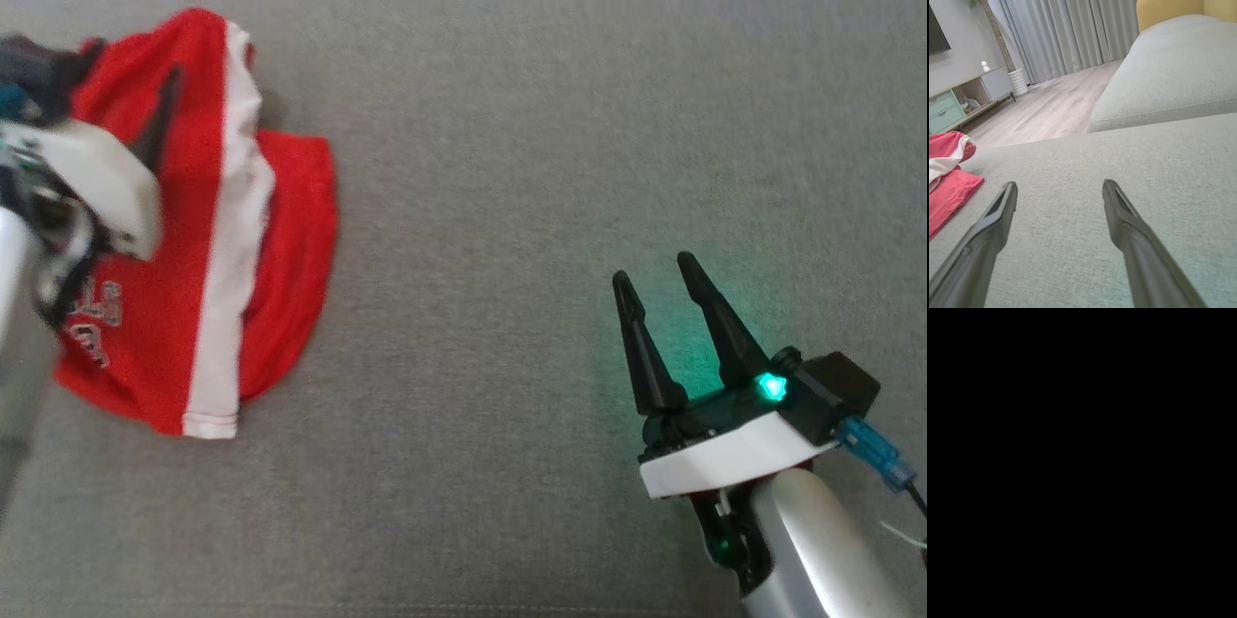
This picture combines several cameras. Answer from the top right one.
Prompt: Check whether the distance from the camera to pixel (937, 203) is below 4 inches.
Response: No.

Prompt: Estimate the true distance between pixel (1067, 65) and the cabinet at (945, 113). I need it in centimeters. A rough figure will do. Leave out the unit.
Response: 219

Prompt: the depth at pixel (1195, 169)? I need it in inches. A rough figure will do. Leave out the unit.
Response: 8

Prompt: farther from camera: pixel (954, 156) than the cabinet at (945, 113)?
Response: No.

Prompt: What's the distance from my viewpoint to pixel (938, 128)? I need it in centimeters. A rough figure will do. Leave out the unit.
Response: 187

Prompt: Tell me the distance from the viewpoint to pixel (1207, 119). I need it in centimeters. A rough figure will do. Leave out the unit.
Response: 30

